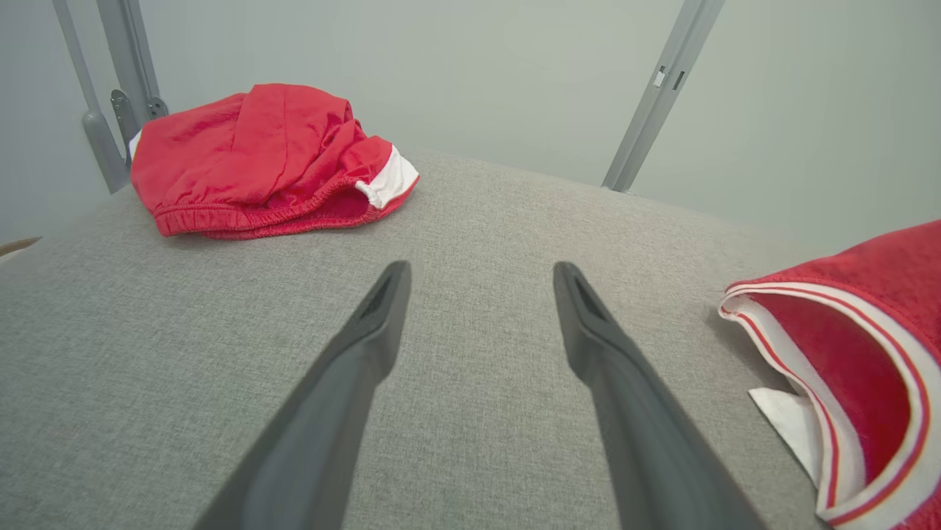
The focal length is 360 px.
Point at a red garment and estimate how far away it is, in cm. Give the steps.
Location: (259, 164)
Endpoints: (130, 176), (392, 145)
Span in the image = √((392 - 130)² + (176 - 145)²) = 264 px
Actual span ≈ 21.0 cm
Depth = focal length · actual span / span in the image = 360 · 21.0 / 264 = 28.6 cm
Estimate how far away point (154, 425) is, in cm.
15.9
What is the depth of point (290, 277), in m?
0.235
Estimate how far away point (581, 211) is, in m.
0.389
